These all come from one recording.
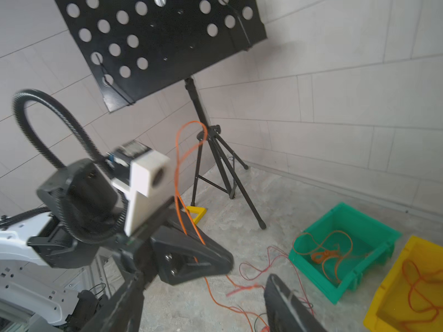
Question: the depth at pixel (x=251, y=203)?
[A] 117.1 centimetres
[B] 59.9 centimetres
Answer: B

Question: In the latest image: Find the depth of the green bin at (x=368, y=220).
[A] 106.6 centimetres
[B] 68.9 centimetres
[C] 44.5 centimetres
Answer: C

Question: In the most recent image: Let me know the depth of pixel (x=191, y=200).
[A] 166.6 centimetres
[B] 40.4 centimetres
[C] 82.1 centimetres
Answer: C

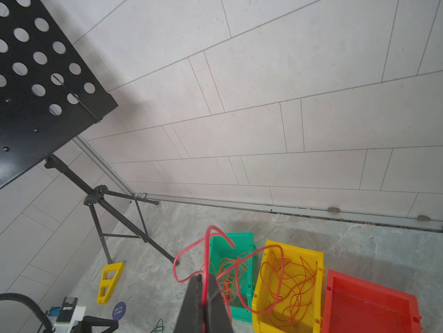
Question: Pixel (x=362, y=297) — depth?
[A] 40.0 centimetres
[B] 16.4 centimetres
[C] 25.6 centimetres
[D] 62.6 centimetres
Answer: A

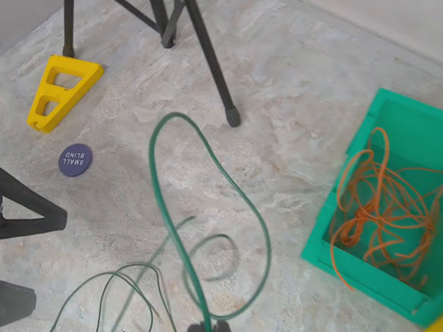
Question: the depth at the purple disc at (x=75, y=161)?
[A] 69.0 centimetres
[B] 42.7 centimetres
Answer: B

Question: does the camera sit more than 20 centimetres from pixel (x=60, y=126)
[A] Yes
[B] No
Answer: A

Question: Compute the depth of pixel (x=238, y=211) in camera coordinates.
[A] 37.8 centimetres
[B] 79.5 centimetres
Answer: A

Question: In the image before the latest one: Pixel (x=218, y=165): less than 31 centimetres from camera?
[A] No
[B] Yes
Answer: A

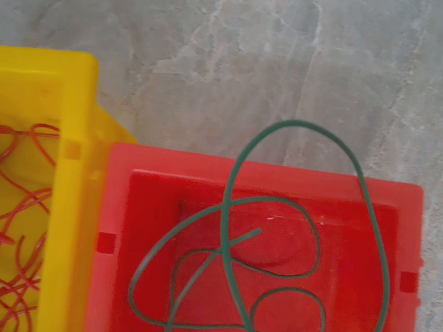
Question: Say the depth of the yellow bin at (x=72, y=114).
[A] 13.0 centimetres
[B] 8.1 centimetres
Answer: A

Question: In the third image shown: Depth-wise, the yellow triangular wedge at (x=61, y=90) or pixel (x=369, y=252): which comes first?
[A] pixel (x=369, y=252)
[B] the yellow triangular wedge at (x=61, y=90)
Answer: A

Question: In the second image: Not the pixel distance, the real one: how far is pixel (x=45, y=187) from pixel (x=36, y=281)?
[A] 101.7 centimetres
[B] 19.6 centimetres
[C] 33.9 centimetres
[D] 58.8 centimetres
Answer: C

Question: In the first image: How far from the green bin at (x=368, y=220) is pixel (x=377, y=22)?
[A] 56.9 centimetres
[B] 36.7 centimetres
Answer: B

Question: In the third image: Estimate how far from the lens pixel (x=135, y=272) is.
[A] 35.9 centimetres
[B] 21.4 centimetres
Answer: A

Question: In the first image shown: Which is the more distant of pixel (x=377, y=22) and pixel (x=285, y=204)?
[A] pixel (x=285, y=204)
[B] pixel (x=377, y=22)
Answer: A

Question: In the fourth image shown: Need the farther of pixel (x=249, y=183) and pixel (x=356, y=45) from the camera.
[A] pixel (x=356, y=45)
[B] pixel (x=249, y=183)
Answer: A

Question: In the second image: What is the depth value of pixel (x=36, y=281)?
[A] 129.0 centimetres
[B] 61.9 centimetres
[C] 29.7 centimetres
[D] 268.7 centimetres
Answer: B

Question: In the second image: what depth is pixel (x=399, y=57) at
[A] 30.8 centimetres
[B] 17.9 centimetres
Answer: A

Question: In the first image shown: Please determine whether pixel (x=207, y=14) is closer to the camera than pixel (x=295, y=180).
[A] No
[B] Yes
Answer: B

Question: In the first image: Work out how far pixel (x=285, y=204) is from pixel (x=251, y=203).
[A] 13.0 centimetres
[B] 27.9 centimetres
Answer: A

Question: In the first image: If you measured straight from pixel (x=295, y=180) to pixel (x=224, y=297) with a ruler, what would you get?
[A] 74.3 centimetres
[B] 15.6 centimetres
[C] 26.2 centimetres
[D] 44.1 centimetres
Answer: D

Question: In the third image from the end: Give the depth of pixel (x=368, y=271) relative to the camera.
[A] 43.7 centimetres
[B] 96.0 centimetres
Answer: A

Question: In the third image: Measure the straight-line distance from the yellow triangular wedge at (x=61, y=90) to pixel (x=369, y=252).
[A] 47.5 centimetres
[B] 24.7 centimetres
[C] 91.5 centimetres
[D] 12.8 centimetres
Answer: A

